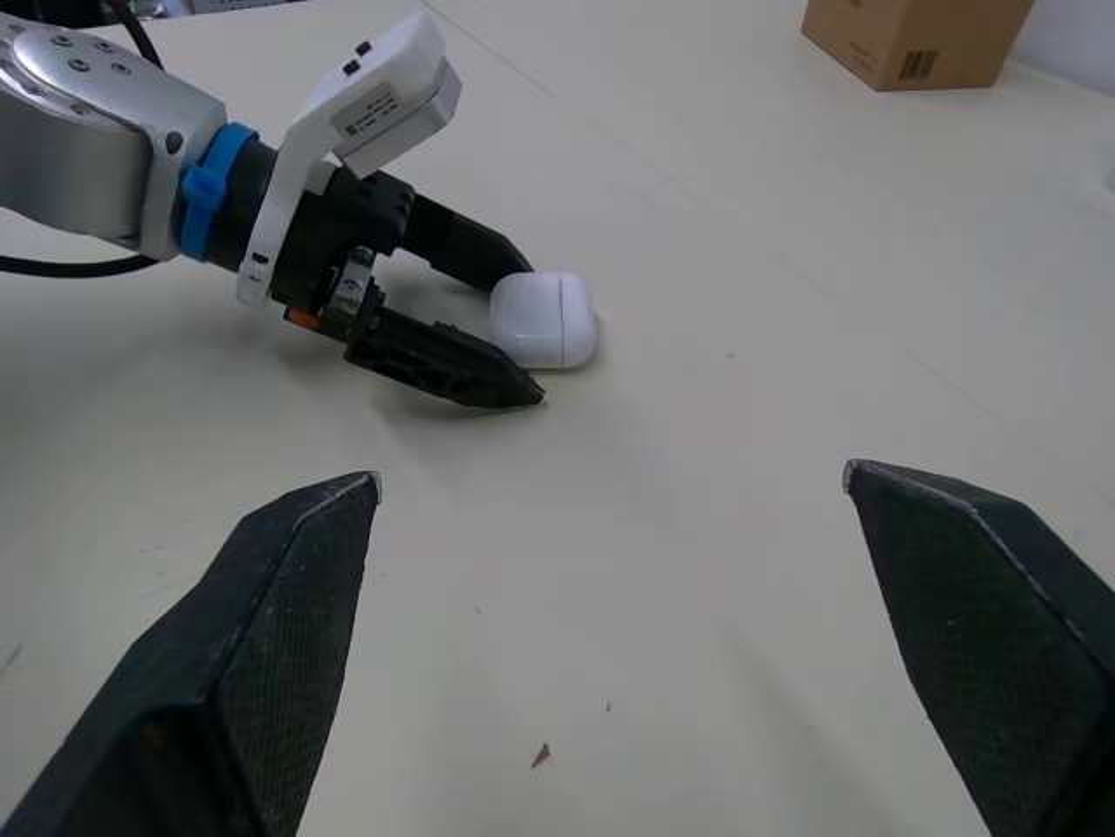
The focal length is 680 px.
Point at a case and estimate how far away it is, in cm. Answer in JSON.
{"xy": [546, 318], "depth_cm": 28.0}
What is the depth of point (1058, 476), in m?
0.261
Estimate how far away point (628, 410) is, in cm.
27.4
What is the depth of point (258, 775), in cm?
6.2
